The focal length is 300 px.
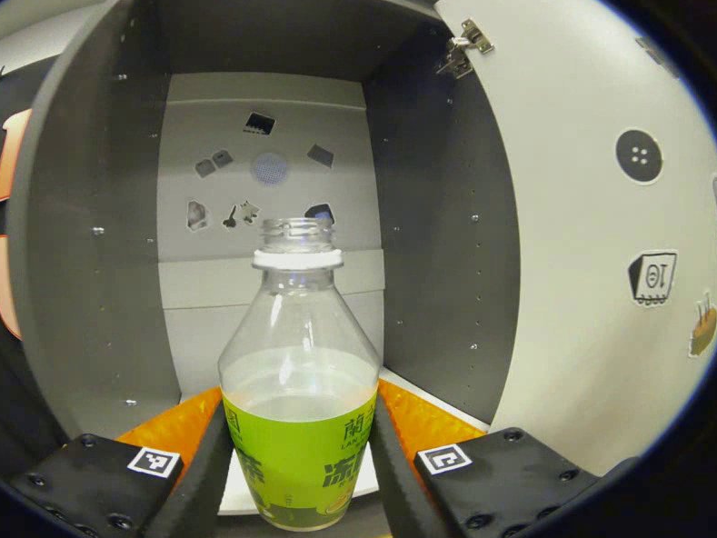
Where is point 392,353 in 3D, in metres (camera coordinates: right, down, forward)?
(0.059, 0.156, 0.453)

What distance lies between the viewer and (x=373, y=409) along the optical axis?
0.378ft

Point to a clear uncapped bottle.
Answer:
(299, 356)

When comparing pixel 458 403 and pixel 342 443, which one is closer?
pixel 342 443

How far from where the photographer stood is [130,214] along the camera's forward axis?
0.23 m

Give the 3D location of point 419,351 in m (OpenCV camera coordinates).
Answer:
(0.090, 0.131, 0.392)

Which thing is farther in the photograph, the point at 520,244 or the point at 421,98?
the point at 421,98

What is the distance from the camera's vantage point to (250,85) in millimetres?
367

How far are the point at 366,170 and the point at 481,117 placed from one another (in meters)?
0.24

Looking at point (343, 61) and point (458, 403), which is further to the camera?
point (343, 61)

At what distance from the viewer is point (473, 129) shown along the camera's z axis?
25.9cm

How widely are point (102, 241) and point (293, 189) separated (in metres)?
0.28

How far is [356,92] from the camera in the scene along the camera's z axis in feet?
1.44

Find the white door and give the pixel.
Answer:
[582, 265]

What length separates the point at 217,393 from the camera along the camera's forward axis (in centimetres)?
12.2

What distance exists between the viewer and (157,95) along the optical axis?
0.883 feet

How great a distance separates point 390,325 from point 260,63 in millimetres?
535

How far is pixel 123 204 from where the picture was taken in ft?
0.71

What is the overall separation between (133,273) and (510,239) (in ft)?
1.27

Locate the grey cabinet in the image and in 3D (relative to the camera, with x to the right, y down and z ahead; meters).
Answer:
[101,265], at (-0.209, 0.002, 0.170)
